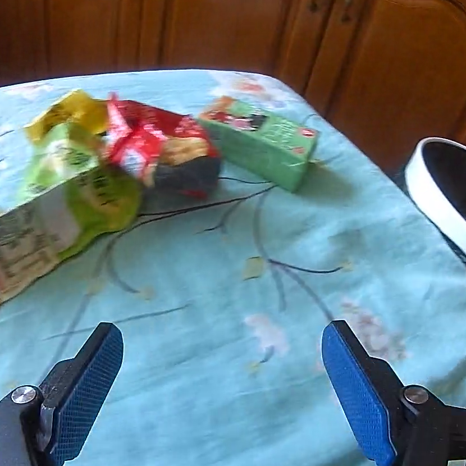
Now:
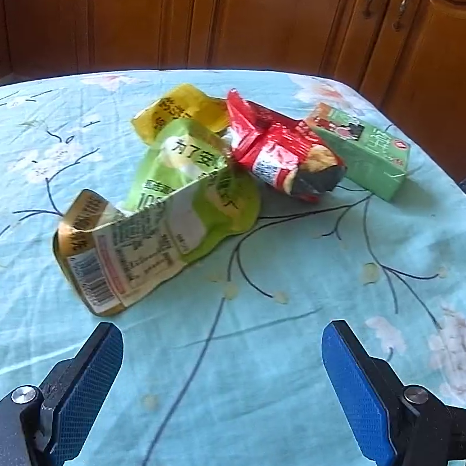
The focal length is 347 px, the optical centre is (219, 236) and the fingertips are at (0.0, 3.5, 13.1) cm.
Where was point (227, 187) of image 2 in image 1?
[104, 186]
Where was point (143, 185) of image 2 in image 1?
[25, 189]
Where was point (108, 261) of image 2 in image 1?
out of view
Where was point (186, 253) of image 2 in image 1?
[62, 251]
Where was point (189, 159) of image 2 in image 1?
[65, 161]
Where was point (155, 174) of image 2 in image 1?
[37, 177]
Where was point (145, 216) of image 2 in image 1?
[12, 217]
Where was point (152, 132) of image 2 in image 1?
[42, 138]
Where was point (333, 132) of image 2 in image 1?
[229, 124]
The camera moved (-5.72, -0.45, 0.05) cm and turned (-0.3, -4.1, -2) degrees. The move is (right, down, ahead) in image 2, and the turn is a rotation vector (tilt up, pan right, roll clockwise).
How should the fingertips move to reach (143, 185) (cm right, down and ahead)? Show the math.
Match in image 1: (25, 189)
Lens distortion: too large to triangulate
Depth ≈ 18.7 cm
Right of the camera = (x − centre x) × depth ÷ focal length = (143 − 219) × 18.7 ÷ 347 = -4.1 cm
Down from the camera = (y − centre y) × depth ÷ focal length = (185 − 236) × 18.7 ÷ 347 = -2.7 cm
Offset = (right, down, depth) − fingertips = (-4.1, -2.7, 18.7) − (0.0, 3.5, 13.1) = (-4.1, -6.2, 5.6) cm
Between the fingers? no
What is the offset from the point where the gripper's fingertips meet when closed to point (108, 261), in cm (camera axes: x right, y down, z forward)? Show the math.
Match in image 1: out of view, so can't triangulate
Depth ≈ 15.7 cm
Right of the camera ≈ -5.2 cm
Down from the camera ≈ 1.2 cm
Offset = (right, down, depth) − fingertips = (-5.2, 1.2, 15.7) − (0.0, 3.5, 13.1) = (-5.2, -2.3, 2.6) cm
Between the fingers? no
